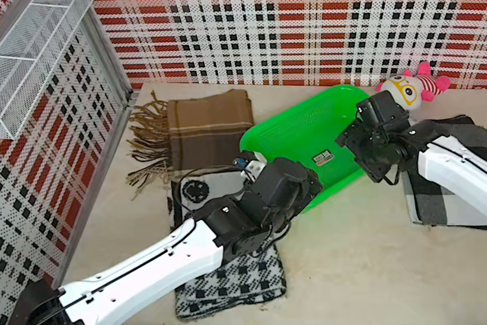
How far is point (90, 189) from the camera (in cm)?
107.5
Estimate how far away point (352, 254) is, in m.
0.917
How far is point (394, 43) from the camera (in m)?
1.171
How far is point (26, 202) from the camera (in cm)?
84.2
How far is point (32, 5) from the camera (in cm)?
80.0
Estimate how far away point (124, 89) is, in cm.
124.2
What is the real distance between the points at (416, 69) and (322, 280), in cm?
69.4
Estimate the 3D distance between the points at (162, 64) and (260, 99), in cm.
30.8
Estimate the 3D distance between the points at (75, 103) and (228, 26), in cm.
43.6
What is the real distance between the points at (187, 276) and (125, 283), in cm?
7.3
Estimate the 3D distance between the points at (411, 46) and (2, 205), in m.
1.048
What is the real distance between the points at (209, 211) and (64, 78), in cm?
66.1
